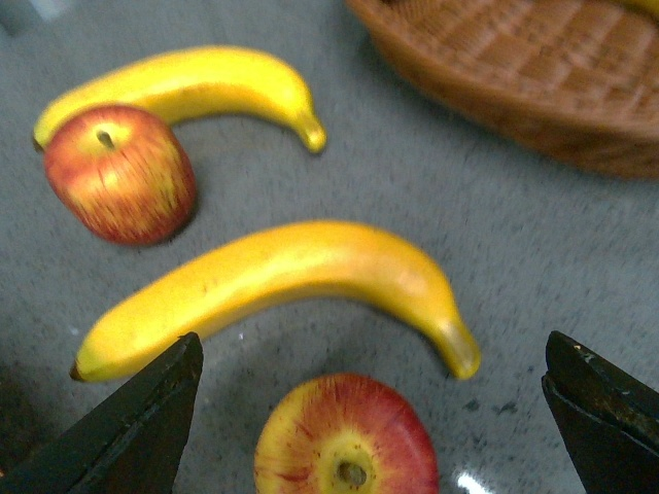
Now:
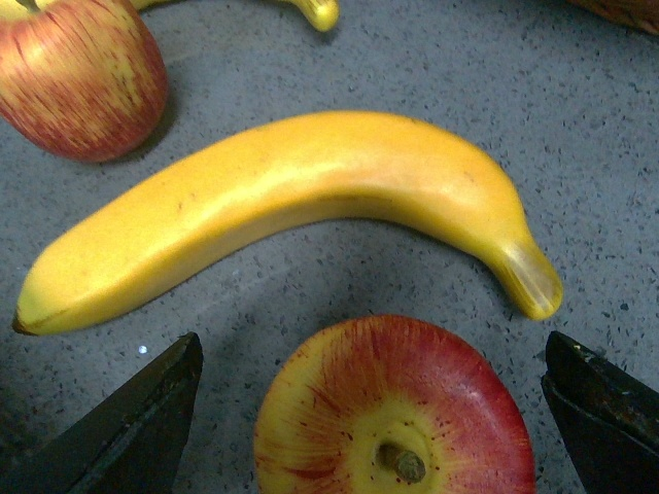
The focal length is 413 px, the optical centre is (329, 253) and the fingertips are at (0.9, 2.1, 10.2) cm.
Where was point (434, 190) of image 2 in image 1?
[388, 280]
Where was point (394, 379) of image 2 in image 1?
[348, 416]
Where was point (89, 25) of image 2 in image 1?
[148, 158]
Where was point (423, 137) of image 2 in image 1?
[382, 242]
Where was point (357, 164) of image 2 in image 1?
[334, 260]
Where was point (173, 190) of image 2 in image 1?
[201, 277]
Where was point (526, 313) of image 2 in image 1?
[456, 373]
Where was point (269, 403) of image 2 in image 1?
[266, 430]
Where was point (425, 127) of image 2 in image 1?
[384, 234]
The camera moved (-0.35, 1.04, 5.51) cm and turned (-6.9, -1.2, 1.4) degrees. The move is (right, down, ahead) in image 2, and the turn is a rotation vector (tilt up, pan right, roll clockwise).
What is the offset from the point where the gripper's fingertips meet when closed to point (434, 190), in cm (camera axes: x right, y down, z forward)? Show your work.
Match in image 1: (388, 280)
Lens distortion: small
Without the rotation = (388, 280) rotated by (6.9, 1.2, -1.4) degrees = (397, 229)
Shift in y = 229 - 190 = 39 px
Pixels from centre = 229 - 253 = -24 px
Depth = (focal length × move down - pixels from centre × move ahead) / shift = (413 × 1.04 - (-24) × 5.51) / 39 = (429.52 - (-132.24)) / 39 = 561.76 / 39 = 14.4 cm
Right of the camera = (x - centre x) × depth / focal length = (434 - 329) × 14.4 / 413 = 3.7 cm
Down from the camera = (y - centre y) × depth / focal length = (190 - 253) × 14.4 / 413 = -2.2 cm
Offset = (right, down, depth) - fingertips = (3.7, -2.2, 14.4) - (0.9, 2.1, 10.2) = (2.8, -4.3, 4.2) cm
Between the fingers? no
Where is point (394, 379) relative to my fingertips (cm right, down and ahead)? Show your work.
Match in image 1: (348, 416)
Lens distortion: small
Without the rotation = (348, 416) rotated by (6.9, 1.2, -1.4) degrees = (359, 360)
Shift in x = 359 - 394 = -35 px
Pixels from centre = 359 - 329 = 30 px
Depth = (focal length × move right - pixels from centre × move ahead) / shift = (413 × (-0.35) - 30 × 5.51) / (-35) = (-144.55 - 165.3) / (-35) = -309.85 / (-35) = 8.9 cm
Right of the camera = (x - centre x) × depth / focal length = (394 - 329) × 8.9 / 413 = 1.4 cm
Down from the camera = (y - centre y) × depth / focal length = (379 - 253) × 8.9 / 413 = 2.7 cm
Offset = (right, down, depth) - fingertips = (1.4, 2.7, 8.9) - (0.9, 2.1, 10.2) = (0.5, 0.6, -1.3) cm
Between the fingers? yes
